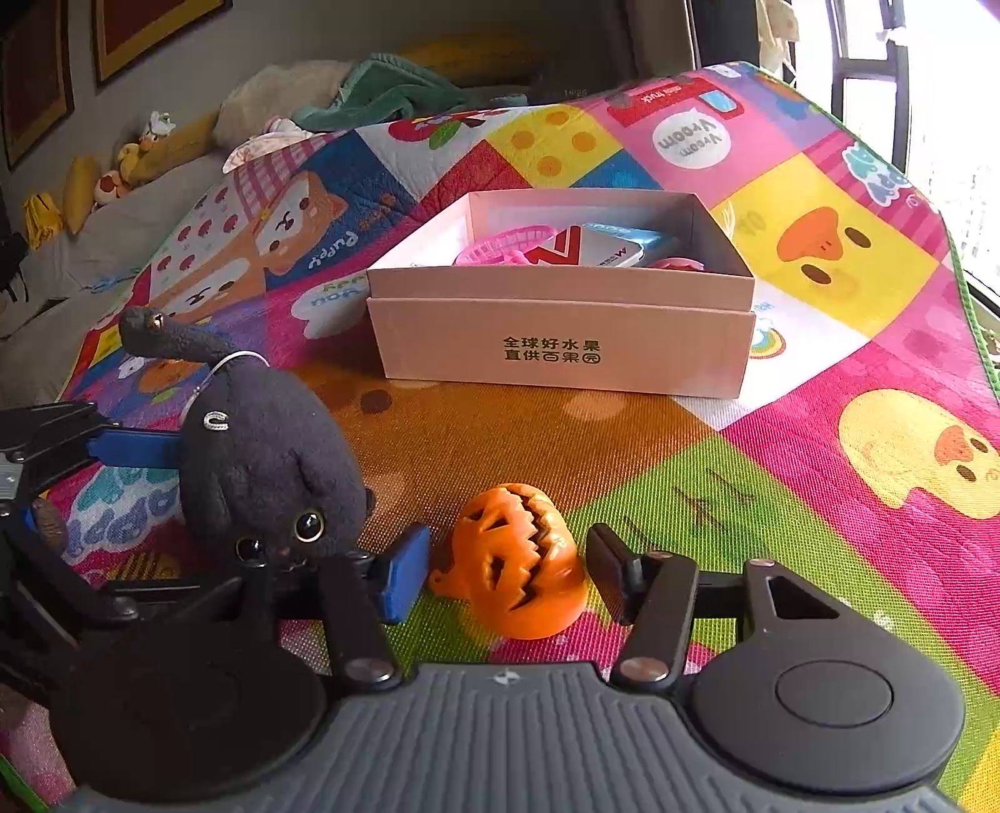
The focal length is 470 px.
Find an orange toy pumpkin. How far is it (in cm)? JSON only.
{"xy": [518, 563], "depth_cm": 13.4}
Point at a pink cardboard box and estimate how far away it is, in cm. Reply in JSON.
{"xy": [562, 349], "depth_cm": 23.2}
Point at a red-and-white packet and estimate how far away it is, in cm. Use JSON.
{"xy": [587, 247], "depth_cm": 28.4}
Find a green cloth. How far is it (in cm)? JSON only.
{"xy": [388, 87], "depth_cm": 79.8}
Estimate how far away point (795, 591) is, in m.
0.076
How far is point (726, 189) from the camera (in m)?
0.374
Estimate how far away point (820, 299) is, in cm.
31.5
